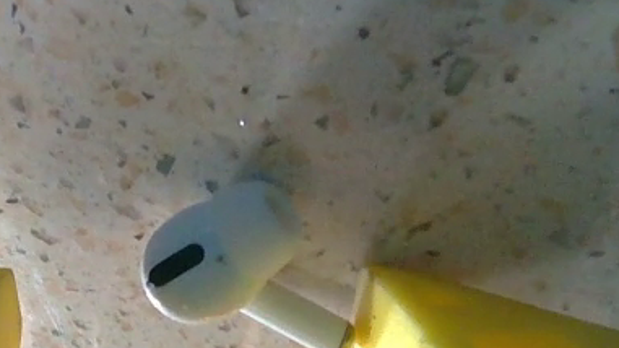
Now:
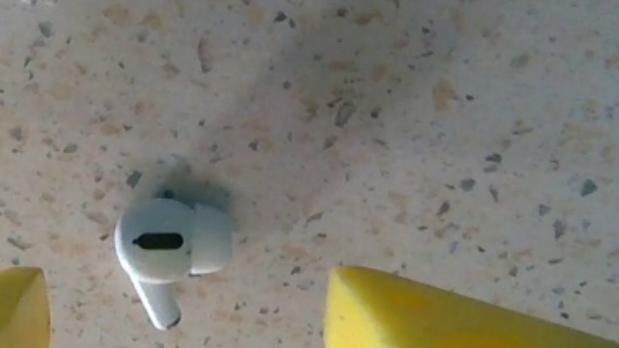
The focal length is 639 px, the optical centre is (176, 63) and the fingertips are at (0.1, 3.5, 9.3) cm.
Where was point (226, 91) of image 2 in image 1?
[276, 44]
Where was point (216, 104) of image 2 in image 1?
[264, 64]
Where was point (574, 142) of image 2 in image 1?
out of view
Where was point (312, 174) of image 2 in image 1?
[413, 167]
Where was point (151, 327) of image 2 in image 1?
out of view
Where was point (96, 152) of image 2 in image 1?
[114, 128]
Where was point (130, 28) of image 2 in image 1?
out of view
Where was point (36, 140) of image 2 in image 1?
[42, 112]
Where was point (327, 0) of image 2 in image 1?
out of view
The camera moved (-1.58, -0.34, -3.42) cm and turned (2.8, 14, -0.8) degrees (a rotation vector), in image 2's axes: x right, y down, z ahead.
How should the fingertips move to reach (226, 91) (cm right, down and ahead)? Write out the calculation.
Same point in image 1: (276, 44)
Lens distortion: small
Corrected for the turn = (276, 44) rotated by (-2.8, -14, 0.8) degrees = (119, 76)
Parallax in x = 119 - 226 = -107 px
Pixels from centre = 119 - 176 = -57 px
Depth = (focal length * move right - pixels from centre * move ahead) / parallax = (639 * (-1.58) - (-57) * (-3.42)) / (-107) = (-1009.62 - 194.94) / (-107) = -1204.56 / (-107) = 11.3 cm
Right of the camera = (x - centre x) * depth / focal length = (226 - 176) * 11.3 / 639 = 0.9 cm
Down from the camera = (y - centre y) * depth / focal length = (91 - 63) * 11.3 / 639 = 0.5 cm
Offset = (right, down, depth) - fingertips = (0.9, 0.5, 11.3) - (0.1, 3.5, 9.3) = (0.8, -3.0, 2.0) cm
Would closing now pinch that exact spot? no
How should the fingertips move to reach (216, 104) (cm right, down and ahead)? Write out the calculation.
Same point in image 1: (264, 64)
Lens distortion: small
Corrected for the turn = (264, 64) rotated by (-2.8, -14, 0.8) degrees = (107, 95)
Parallax in x = 107 - 216 = -109 px
Pixels from centre = 107 - 176 = -69 px
Depth = (focal length * move right - pixels from centre * move ahead) / parallax = (639 * (-1.58) - (-69) * (-3.42)) / (-109) = (-1009.62 - 235.98) / (-109) = -1245.6 / (-109) = 11.4 cm
Right of the camera = (x - centre x) * depth / focal length = (216 - 176) * 11.4 / 639 = 0.7 cm
Down from the camera = (y - centre y) * depth / focal length = (104 - 63) * 11.4 / 639 = 0.7 cm
Offset = (right, down, depth) - fingertips = (0.7, 0.7, 11.4) - (0.1, 3.5, 9.3) = (0.6, -2.8, 2.1) cm
Would closing now pinch that exact spot? no
